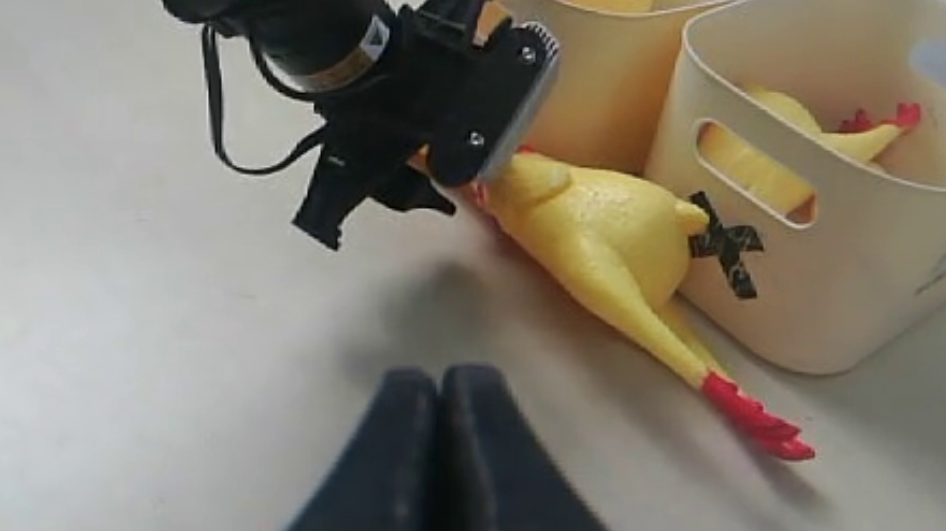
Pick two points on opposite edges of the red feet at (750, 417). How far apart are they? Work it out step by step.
True size ≈ 6.1 cm
Edges: (703, 385), (808, 457)
Size in the image = √((808 - 703)² + (457 - 385)²) = 127 px
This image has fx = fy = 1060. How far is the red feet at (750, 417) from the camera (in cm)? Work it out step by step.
Distance = focal length × true size / size in the image = 1060 × 6.1 / 127 = 50.9 cm
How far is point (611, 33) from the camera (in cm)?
59.2
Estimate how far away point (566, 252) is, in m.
0.55
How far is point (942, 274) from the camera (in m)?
0.58
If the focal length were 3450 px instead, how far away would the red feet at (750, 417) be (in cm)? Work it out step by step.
Distance = focal length × true size / size in the image = 3450 × 6.1 / 127 = 165.7 cm
